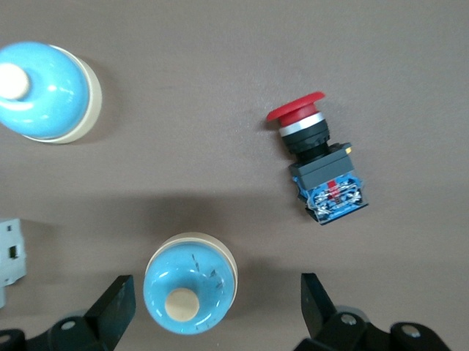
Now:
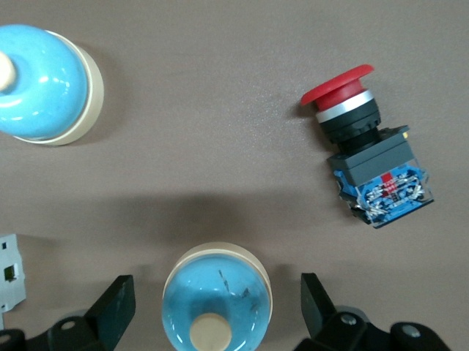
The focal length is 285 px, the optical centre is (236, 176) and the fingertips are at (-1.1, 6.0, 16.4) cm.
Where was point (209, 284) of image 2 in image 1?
[183, 265]
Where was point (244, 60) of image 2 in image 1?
[223, 79]
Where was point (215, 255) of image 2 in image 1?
[190, 242]
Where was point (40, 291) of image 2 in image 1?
[39, 268]
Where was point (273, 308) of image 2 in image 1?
[238, 289]
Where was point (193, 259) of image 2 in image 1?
[172, 245]
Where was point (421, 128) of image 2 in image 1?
[368, 144]
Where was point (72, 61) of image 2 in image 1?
[77, 74]
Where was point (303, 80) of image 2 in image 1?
[272, 98]
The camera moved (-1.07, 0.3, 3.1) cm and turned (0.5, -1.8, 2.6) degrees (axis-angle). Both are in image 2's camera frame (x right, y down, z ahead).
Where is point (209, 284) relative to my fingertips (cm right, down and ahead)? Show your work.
Same point in image 1: (183, 265)
Lens distortion: small
Corrected for the turn = (183, 265) rotated by (-0.5, 1.8, -2.6) degrees = (196, 269)
Parallax in y = 269 - 284 = -15 px
Pixels from centre = 269 - 176 = 93 px
Depth = (focal length · move down - pixels from centre · move ahead) / parallax = (285 · 0.3 - 93 · 3.1) / (-15) = (85.5 - 288.3) / (-15) = -202.8 / (-15) = 13.5 cm
Right of the camera = (x - centre x) · depth / focal length = (209 - 236) · 13.5 / 285 = -1.3 cm
Down from the camera = (y - centre y) · depth / focal length = (284 - 176) · 13.5 / 285 = 5.1 cm
Offset = (right, down, depth) - fingertips = (-1.3, 5.1, 13.5) - (-1.1, 6.0, 16.4) = (-0.2, -0.9, -2.9) cm
Would closing now pinch that exact spot? maybe
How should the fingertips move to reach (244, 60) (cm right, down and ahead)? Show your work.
Same point in image 1: (223, 79)
Lens distortion: small
Corrected for the turn = (223, 79) rotated by (-0.5, 1.8, -2.6) degrees = (228, 82)
Parallax in y = 82 - 60 = 22 px
Pixels from centre = 82 - 176 = -94 px
Depth = (focal length · move down - pixels from centre · move ahead) / parallax = (285 · 0.3 - (-94) · 3.1) / 22 = (85.5 - (-291.4)) / 22 = 376.9 / 22 = 17.1 cm
Right of the camera = (x - centre x) · depth / focal length = (244 - 236) · 17.1 / 285 = 0.5 cm
Down from the camera = (y - centre y) · depth / focal length = (60 - 176) · 17.1 / 285 = -7.0 cm
Offset = (right, down, depth) - fingertips = (0.5, -7.0, 17.1) - (-1.1, 6.0, 16.4) = (1.6, -13.0, 0.7) cm
Would closing now pinch that exact spot? no
